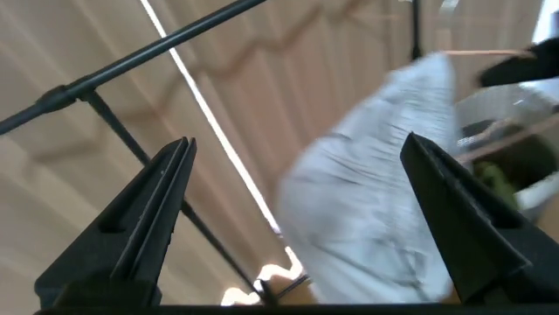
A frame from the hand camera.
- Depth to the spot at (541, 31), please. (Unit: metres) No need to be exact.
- It's 1.26 metres away.
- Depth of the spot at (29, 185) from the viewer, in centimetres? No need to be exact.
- It's roughly 70 centimetres from the lens.
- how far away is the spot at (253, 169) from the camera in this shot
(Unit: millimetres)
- It's roughly 960 millimetres from the lens.
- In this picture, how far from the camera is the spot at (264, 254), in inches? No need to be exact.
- I'd estimate 49 inches.
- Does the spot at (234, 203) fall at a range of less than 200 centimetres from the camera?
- Yes
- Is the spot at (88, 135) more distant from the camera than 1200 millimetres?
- No
